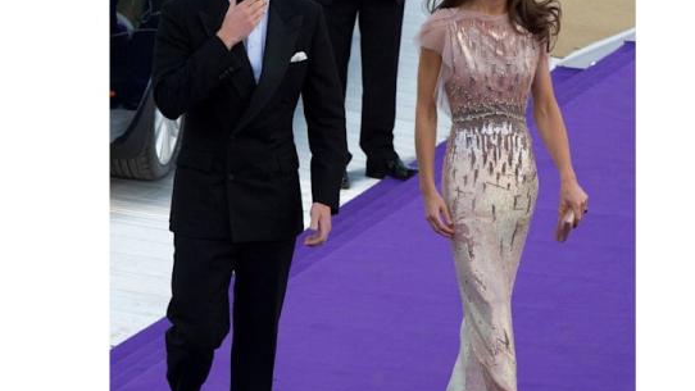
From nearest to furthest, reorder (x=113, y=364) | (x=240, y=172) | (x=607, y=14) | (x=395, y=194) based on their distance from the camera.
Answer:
1. (x=240, y=172)
2. (x=113, y=364)
3. (x=395, y=194)
4. (x=607, y=14)

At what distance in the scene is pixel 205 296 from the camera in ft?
42.3

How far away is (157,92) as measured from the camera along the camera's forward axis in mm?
12716

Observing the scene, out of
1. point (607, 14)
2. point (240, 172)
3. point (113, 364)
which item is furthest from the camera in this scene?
point (607, 14)

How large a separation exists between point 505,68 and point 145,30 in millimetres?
4590

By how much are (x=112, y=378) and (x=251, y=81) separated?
9.82ft

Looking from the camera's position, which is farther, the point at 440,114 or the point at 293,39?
the point at 440,114

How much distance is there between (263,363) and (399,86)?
10714 millimetres

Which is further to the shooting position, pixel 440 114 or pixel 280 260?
pixel 440 114

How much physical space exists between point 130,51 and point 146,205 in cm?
153

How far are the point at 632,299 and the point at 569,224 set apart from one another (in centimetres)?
326

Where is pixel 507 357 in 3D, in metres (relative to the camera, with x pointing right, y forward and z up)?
(0.51, 13.82, -0.51)

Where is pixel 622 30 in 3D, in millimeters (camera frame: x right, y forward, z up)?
(1599, 25324, 962)

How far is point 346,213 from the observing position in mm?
19344

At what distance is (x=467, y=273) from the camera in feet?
45.7

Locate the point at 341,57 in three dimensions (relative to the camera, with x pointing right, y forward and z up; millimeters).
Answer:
(-26, 19942, 634)

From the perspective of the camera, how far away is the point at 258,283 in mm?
12962

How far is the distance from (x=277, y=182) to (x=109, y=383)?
101 inches

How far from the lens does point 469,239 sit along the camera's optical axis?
13.9 metres

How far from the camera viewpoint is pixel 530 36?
45.6ft

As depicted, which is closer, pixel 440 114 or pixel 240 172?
pixel 240 172

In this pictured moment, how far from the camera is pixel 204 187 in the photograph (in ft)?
42.0

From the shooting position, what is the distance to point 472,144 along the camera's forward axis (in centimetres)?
1402
